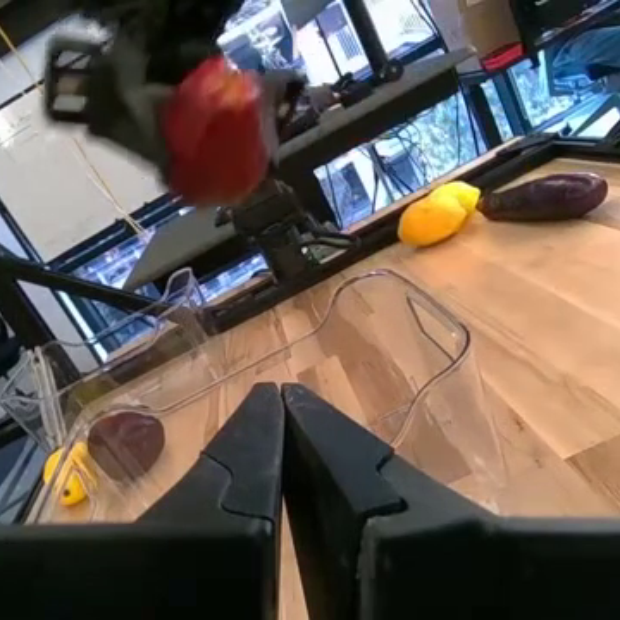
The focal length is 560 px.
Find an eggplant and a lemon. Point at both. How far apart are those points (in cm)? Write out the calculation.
Eggplant: at (558, 197), depth ~ 54.4 cm
Lemon: at (436, 216), depth ~ 65.3 cm
Offset in the image plane ~ 8.1 cm
Depth offset = 65.3 - 54.4 = 10.9 cm
Total distance = sqrt(offset in the image plane**2 + depth offset**2) = sqrt(8.1**2 + 10.9**2) = 13.6 cm
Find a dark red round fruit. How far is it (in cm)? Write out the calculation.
Position in the image: (126, 438)
Edge pixels: (88, 446), (162, 446)
Size in the image = 162 - 88 = 74 px
Actual size ~ 7.0 cm
Depth = focal length * actual size / size in the image = 560 * 7.0 / 74 = 53.0 cm
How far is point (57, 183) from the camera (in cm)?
326.8
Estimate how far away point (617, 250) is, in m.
0.455
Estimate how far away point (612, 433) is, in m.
0.303
